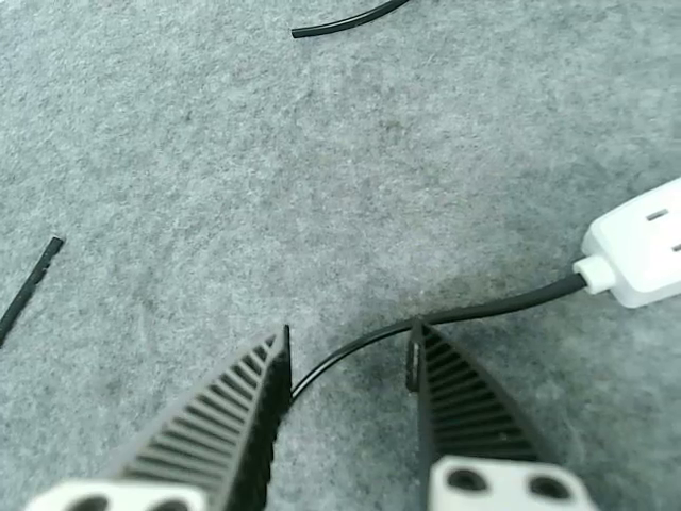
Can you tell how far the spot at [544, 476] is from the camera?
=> Maybe 76 millimetres.
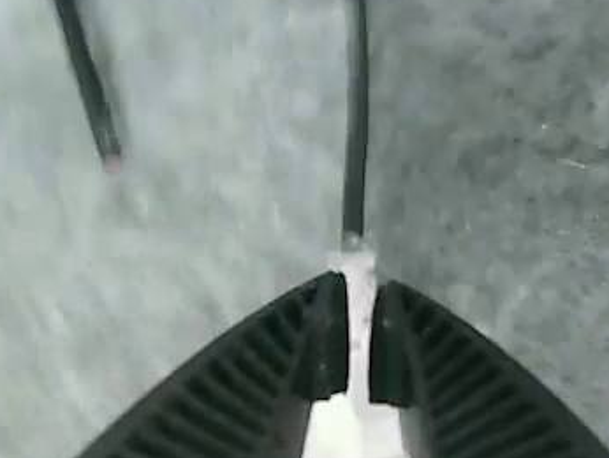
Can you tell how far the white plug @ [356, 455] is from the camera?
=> Maybe 150 millimetres.
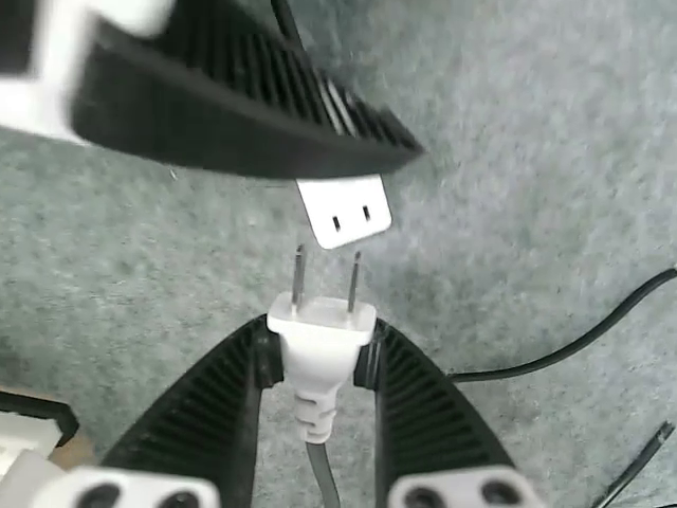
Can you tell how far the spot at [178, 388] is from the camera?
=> Maybe 94 millimetres.
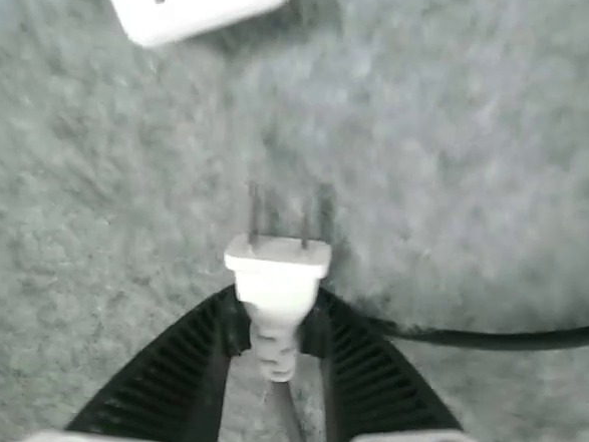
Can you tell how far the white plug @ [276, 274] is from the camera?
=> Maybe 106 millimetres.
